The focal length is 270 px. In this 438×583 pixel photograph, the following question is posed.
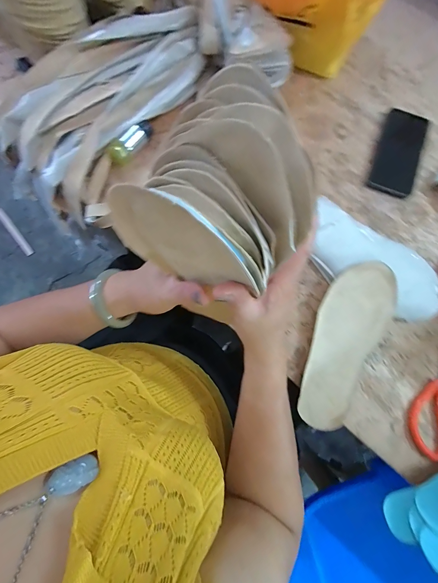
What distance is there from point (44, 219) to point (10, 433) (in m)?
1.228

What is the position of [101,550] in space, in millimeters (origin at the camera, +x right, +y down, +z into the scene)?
(-70, 155, 163)

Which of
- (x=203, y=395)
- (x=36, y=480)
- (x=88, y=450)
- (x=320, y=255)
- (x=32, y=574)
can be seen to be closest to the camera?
(x=32, y=574)

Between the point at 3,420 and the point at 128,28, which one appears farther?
the point at 128,28

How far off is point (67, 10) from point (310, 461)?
3.587 feet

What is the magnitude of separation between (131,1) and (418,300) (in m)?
0.659

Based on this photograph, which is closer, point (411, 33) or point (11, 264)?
point (411, 33)

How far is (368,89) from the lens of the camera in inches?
20.41

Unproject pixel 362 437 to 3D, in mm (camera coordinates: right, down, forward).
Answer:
(201, 205, 384)

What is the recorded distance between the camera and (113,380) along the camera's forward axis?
283 mm

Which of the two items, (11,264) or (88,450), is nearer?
(88,450)

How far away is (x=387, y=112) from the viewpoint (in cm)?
50.0

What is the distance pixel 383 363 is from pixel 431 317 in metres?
0.104

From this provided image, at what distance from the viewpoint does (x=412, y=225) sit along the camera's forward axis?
45.4cm

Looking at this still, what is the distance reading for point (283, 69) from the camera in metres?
0.447

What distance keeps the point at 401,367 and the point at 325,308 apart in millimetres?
147

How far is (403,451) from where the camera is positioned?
1.238 feet

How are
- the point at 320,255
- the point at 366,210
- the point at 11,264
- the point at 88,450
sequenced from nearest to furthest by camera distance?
the point at 88,450, the point at 320,255, the point at 366,210, the point at 11,264

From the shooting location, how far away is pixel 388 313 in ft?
1.293

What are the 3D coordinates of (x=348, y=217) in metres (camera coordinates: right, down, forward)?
(0.197, -0.113, 0.417)

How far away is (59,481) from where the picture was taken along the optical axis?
7.58 inches

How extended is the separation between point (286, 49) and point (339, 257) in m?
0.346

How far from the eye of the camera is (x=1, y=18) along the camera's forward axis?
433 mm
